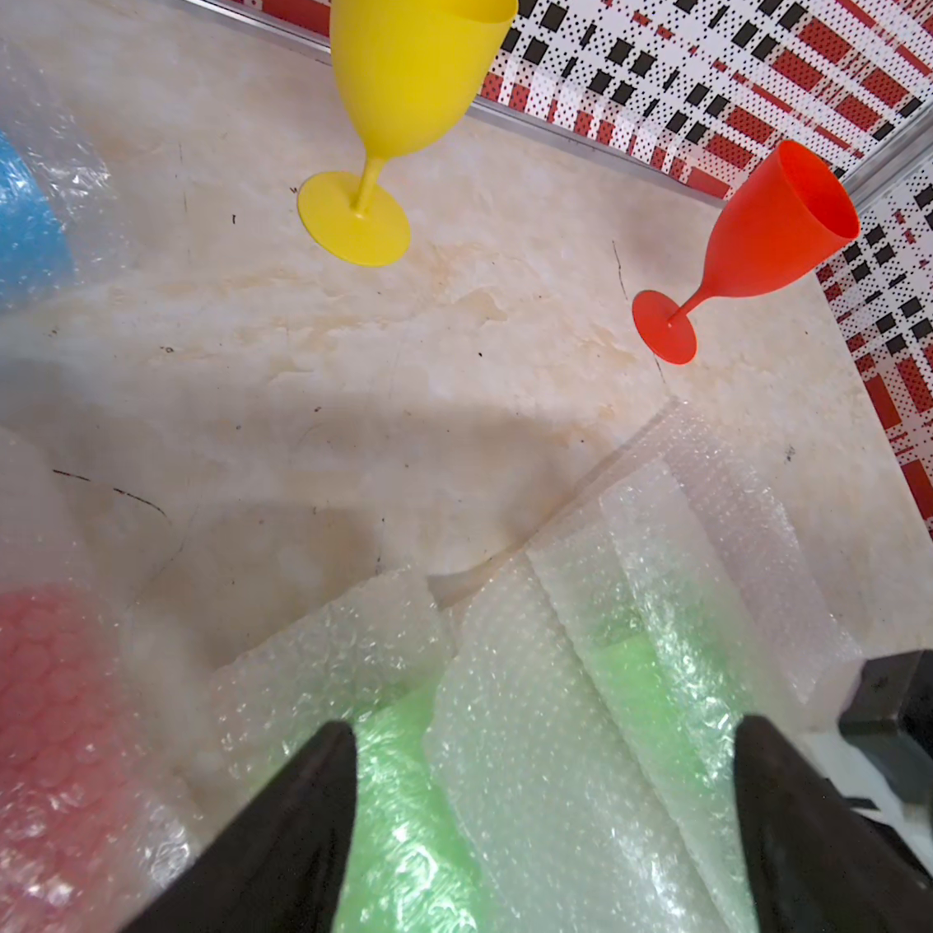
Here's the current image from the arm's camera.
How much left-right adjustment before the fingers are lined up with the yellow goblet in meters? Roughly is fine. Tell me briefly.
0.05 meters to the left, more or less.
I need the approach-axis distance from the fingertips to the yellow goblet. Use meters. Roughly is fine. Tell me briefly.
Close to 0.23 meters.
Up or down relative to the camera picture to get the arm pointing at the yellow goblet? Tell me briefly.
In the picture, up.
